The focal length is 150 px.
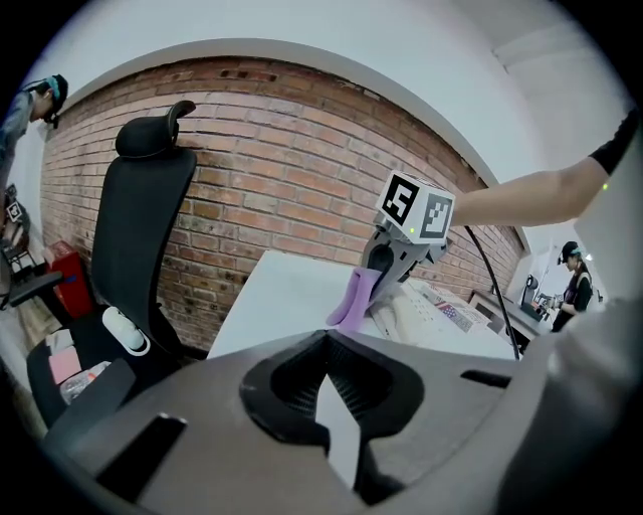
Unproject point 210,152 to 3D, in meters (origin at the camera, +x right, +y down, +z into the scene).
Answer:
(-0.387, -0.358, 0.388)

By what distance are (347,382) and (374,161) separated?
63.9cm

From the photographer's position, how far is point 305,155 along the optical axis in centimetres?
45.9

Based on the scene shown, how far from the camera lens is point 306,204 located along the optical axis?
0.515 metres

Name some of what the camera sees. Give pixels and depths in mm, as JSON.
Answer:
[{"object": "cloth", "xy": [355, 300], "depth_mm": 233}]

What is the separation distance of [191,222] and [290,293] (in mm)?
479

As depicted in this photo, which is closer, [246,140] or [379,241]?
[379,241]

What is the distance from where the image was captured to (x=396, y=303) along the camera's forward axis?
259mm

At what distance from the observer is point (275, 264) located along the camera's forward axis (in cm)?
44.2

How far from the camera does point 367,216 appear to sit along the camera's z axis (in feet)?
1.874

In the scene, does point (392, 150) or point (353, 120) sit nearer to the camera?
point (353, 120)

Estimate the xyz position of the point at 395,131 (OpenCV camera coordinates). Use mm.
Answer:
(290, -506, 474)

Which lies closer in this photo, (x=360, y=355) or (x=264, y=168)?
(x=360, y=355)

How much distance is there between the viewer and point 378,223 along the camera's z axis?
213mm

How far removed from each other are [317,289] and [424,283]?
0.612 metres

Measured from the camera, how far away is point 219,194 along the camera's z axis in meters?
0.443

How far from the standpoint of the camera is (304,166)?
471 millimetres

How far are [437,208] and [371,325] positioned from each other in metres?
0.236
